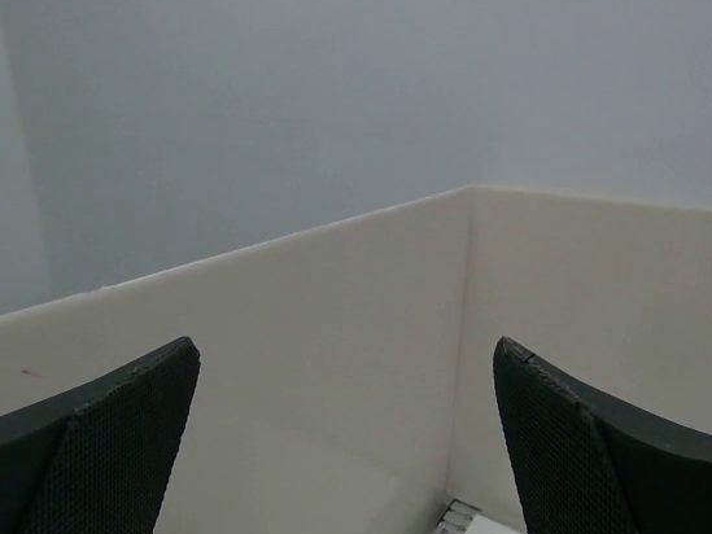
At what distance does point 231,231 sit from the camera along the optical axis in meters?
1.010

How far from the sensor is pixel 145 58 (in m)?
1.003

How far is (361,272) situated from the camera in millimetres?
495

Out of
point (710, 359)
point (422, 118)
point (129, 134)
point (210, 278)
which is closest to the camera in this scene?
point (210, 278)

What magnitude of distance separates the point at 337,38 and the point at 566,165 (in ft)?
1.289

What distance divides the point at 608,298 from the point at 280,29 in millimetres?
647

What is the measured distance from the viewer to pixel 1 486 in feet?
0.222

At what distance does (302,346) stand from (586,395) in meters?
0.357

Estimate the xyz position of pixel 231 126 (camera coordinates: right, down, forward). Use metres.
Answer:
(-0.227, -0.257, 0.943)

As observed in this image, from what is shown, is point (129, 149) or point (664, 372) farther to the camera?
point (129, 149)

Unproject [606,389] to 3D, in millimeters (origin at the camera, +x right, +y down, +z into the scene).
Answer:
(344, 168, 685)

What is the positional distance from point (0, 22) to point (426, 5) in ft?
3.378

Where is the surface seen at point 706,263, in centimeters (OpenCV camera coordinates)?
(40.9, -0.4, 58.4)

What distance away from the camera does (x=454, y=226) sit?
669 mm

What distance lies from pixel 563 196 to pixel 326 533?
1.637 ft

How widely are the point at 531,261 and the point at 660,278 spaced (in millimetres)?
157

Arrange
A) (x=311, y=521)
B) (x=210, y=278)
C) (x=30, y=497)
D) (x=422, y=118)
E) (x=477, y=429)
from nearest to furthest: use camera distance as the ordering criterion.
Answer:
(x=30, y=497) < (x=210, y=278) < (x=311, y=521) < (x=422, y=118) < (x=477, y=429)

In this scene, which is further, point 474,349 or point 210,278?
point 474,349

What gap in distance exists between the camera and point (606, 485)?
0.252 ft

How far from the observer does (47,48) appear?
44.92 inches

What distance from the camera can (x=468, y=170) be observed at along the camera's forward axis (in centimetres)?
74.4

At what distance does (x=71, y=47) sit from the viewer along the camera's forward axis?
1.099 meters

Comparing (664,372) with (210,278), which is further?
(664,372)
